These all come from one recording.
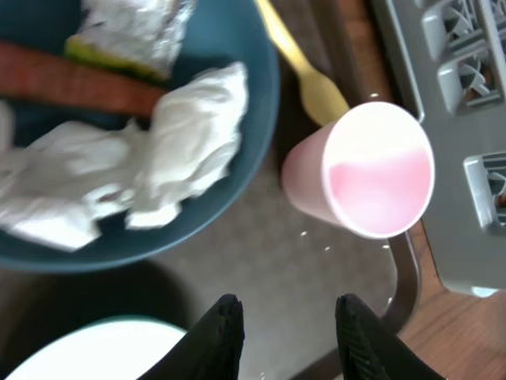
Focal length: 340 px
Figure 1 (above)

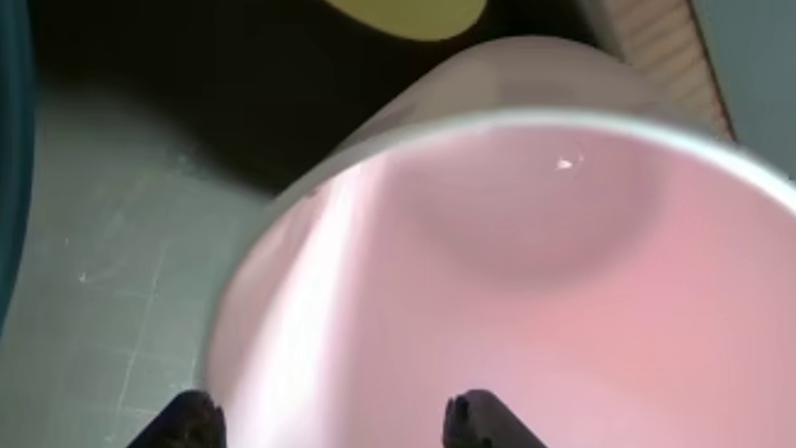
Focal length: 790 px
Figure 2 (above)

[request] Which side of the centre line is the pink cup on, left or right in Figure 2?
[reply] right
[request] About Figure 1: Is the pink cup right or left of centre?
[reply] right
